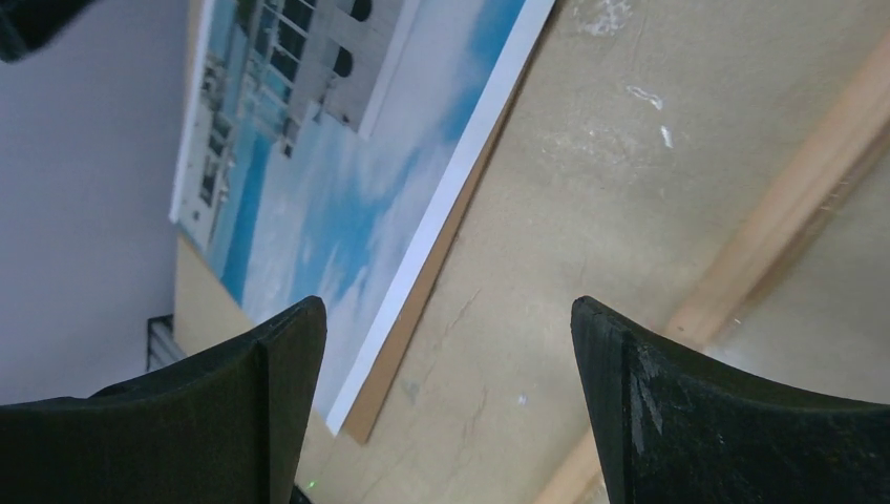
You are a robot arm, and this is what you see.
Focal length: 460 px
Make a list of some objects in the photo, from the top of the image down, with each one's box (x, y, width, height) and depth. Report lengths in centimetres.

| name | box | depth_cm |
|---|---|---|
| wooden stick | [343, 9, 215, 436] | 33.6 |
| wooden stick | [534, 34, 356, 470] | 15.2 |

